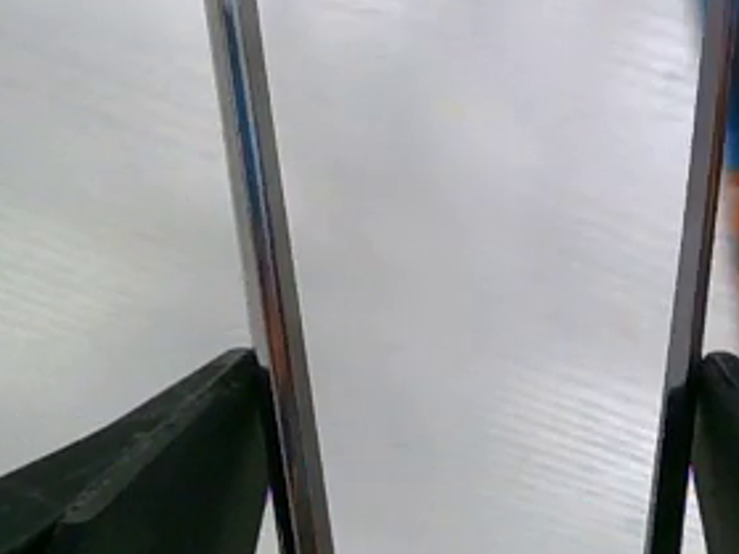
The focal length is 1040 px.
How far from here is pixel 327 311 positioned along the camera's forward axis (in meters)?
0.26

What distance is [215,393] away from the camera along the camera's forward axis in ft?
0.43

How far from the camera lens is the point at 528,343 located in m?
0.26

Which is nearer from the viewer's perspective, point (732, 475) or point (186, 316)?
point (732, 475)

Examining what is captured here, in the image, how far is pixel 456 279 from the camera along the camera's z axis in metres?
0.26

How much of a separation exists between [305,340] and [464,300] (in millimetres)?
40

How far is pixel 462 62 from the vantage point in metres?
0.25

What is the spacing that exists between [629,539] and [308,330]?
101mm

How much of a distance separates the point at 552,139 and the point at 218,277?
0.288ft

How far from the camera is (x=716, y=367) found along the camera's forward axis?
13.1cm

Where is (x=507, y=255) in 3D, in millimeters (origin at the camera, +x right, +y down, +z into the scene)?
(35, -5, 257)

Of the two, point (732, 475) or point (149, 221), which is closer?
point (732, 475)

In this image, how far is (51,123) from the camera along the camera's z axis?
0.25 metres

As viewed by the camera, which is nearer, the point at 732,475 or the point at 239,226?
the point at 732,475

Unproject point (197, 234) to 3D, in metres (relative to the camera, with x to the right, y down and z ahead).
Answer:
(-0.040, -0.010, 0.257)

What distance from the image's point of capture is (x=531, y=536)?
27.0 cm

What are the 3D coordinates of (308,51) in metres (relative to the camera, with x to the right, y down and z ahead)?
(-0.014, -0.053, 0.249)

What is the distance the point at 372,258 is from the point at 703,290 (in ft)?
0.28

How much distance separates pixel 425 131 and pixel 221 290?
0.206 ft

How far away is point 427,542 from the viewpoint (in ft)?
0.89

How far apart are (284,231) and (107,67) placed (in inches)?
2.18
